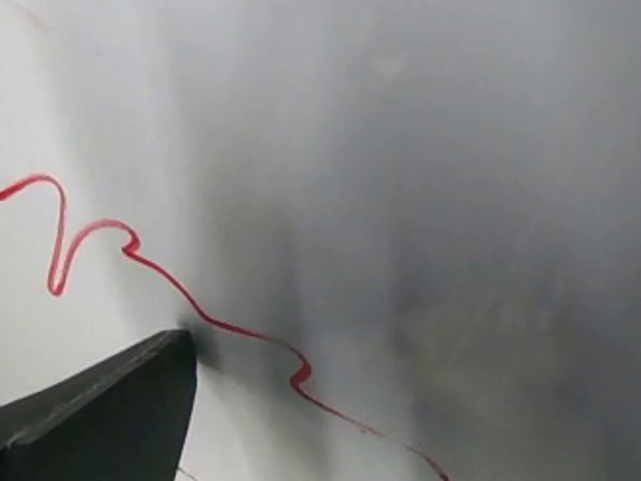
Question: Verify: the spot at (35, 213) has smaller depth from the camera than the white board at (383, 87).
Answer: no

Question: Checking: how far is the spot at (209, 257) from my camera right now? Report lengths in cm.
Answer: around 12.9 centimeters

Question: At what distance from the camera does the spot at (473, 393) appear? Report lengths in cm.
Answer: around 10.6 centimeters

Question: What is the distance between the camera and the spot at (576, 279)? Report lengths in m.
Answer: around 0.081 meters

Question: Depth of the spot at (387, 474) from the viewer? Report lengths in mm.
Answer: around 136 millimeters

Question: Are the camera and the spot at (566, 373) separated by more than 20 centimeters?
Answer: no

